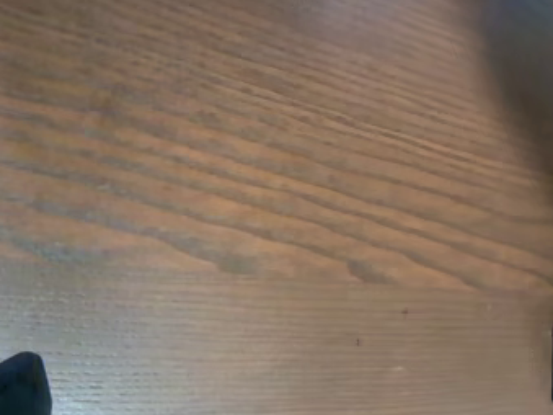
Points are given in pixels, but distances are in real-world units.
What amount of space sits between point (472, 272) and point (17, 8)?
0.994 feet

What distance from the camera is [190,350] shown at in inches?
10.74

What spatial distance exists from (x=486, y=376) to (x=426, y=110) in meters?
0.190

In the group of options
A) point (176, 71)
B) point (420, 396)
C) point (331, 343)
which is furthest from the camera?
point (420, 396)

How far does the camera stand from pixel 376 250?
1.047 ft

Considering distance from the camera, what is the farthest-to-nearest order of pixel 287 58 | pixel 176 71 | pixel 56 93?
pixel 287 58, pixel 176 71, pixel 56 93

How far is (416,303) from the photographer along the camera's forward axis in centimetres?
33.4

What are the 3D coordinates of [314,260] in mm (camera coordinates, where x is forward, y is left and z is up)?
(301, -22, -30)

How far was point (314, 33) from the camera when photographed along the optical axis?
0.961 feet

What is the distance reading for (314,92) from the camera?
295 mm

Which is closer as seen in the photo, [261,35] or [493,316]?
[261,35]

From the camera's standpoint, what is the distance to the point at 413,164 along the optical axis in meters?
0.328

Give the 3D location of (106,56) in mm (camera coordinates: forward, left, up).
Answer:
(248, 78, 70)

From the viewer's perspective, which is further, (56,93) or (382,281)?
(382,281)

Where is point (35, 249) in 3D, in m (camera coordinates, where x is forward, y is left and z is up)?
(0.240, 0.107, -0.018)

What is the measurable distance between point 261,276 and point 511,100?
21.8cm

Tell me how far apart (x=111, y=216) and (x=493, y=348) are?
0.273m

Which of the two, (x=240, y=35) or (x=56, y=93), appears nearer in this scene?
(x=56, y=93)

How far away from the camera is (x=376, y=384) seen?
32.4cm

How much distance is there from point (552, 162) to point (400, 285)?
16.0 cm

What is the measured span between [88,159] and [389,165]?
0.561ft

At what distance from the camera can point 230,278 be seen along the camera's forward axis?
280 millimetres

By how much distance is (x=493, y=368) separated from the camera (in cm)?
36.7
